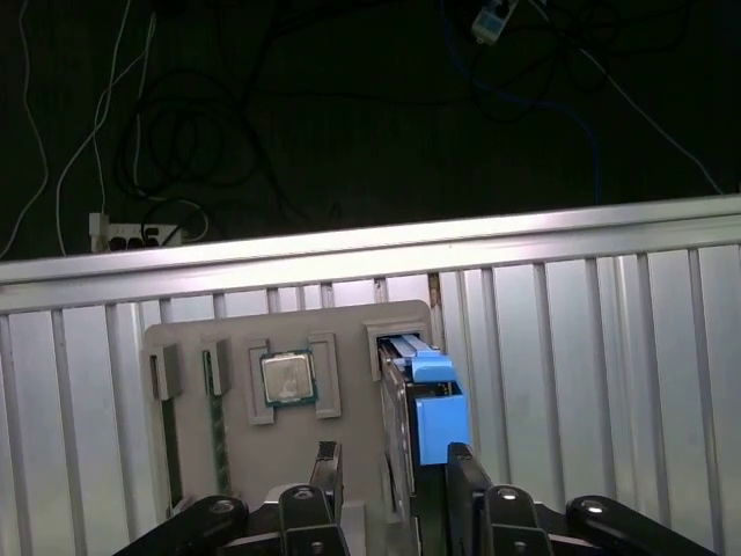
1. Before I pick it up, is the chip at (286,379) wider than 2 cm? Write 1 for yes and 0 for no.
1
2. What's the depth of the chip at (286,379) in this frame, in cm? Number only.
31.7
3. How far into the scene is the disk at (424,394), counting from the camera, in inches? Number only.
7.2
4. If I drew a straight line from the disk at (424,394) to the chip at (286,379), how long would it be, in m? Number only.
0.157
